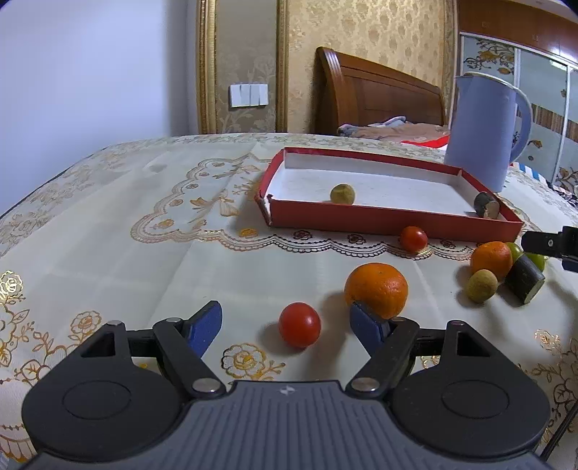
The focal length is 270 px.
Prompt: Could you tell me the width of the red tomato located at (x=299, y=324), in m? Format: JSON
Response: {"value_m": 0.025}

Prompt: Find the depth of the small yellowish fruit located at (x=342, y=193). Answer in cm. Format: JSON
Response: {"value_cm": 29.8}

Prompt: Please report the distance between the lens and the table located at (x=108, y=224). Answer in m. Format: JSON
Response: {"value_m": 0.275}

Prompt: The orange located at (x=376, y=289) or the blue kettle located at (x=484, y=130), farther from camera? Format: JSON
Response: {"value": "blue kettle"}

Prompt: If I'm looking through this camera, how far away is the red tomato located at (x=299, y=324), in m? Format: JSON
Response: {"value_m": 0.148}

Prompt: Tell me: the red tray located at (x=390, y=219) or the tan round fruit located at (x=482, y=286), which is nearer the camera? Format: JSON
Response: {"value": "tan round fruit"}

